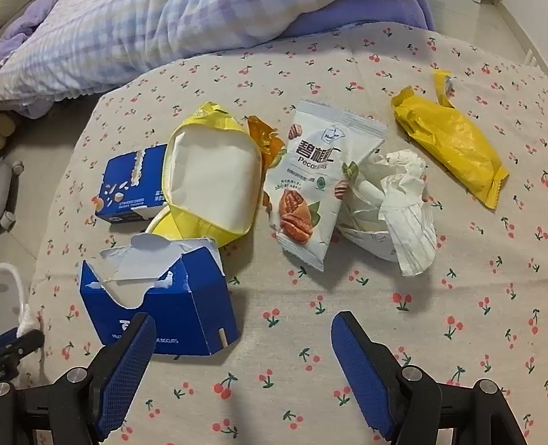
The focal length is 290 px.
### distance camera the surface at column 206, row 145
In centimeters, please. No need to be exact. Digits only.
19

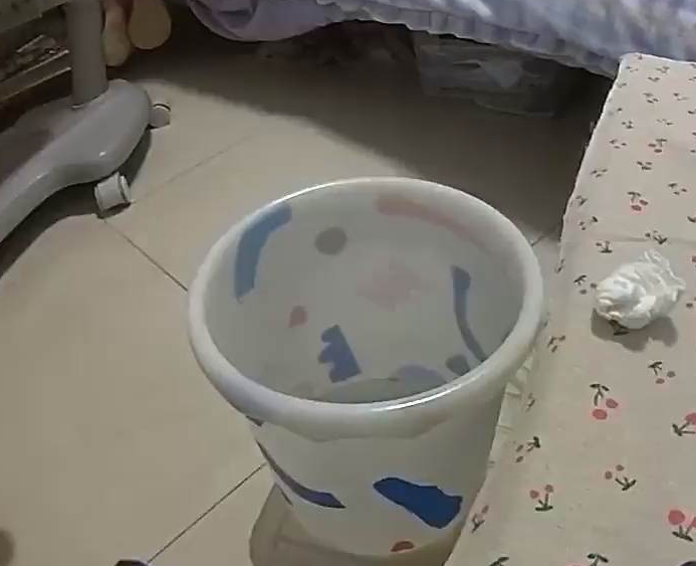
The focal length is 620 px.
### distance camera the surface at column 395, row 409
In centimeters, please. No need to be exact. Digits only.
26

